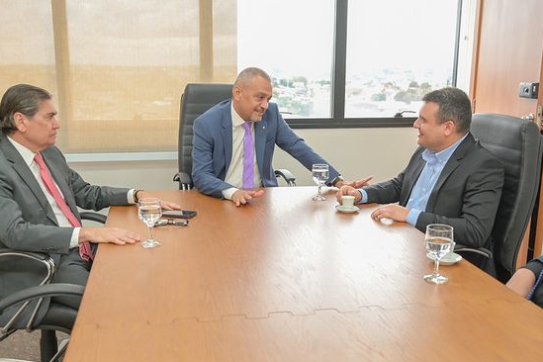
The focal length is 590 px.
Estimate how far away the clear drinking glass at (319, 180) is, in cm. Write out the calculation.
Edge pixels: (319, 164), (319, 201)
Real size: about 16.5 cm
Apparent size = 201 - 164 = 37 px
Depth = focal length * real size / apparent size = 590 * 16.5 / 37 = 263.1 cm
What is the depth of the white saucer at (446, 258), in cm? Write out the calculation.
Edge pixels: (428, 259), (462, 257)
Real size: about 10.1 cm
Apparent size = sqrt((462 - 428)^2 + (259 - 257)^2) = 34 px
Depth = focal length * real size / apparent size = 590 * 10.1 / 34 = 175.3 cm
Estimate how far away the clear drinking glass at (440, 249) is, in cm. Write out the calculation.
Edge pixels: (440, 224), (438, 284)
Real size: about 16.7 cm
Apparent size = sqrt((440 - 438)^2 + (284 - 224)^2) = 60 px
Depth = focal length * real size / apparent size = 590 * 16.7 / 60 = 164.2 cm
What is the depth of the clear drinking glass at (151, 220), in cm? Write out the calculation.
Edge pixels: (148, 199), (151, 248)
Real size: about 15.9 cm
Apparent size = sqrt((151 - 148)^2 + (248 - 199)^2) = 49 px
Depth = focal length * real size / apparent size = 590 * 15.9 / 49 = 191.4 cm
